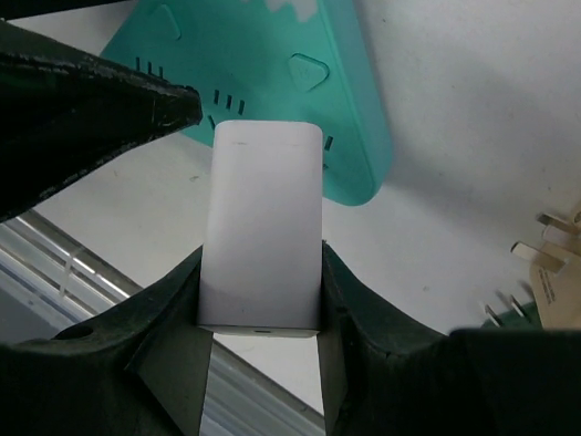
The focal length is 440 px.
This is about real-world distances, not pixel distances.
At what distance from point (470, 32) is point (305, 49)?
73 millimetres

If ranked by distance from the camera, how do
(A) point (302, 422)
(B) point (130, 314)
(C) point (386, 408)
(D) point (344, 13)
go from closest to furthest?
1. (C) point (386, 408)
2. (B) point (130, 314)
3. (D) point (344, 13)
4. (A) point (302, 422)

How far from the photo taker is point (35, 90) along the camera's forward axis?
0.361 ft

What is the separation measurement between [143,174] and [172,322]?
0.200m

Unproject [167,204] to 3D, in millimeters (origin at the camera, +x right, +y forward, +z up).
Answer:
(-78, 274, 9)

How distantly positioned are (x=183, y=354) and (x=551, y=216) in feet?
0.579

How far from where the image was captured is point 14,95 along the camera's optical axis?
0.108 meters

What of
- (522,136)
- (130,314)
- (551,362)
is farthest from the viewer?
(522,136)

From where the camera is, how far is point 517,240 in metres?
0.213

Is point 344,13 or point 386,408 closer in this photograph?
point 386,408

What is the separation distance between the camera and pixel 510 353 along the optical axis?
3.3cm

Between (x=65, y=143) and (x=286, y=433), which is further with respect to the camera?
(x=286, y=433)

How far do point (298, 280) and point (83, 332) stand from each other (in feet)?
0.162

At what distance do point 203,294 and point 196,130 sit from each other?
0.112 m

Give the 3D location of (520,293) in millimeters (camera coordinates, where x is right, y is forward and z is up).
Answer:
(118, 226, -39)

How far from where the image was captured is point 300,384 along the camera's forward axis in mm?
312

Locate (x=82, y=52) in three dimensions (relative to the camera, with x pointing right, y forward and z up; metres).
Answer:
(-0.058, 0.118, 0.046)

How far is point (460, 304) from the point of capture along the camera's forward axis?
0.240 meters

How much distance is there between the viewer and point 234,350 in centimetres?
31.7

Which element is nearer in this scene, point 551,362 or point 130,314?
point 551,362

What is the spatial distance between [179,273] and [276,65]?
0.096 m

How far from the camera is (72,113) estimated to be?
0.123 metres

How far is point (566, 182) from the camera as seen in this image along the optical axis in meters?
0.193
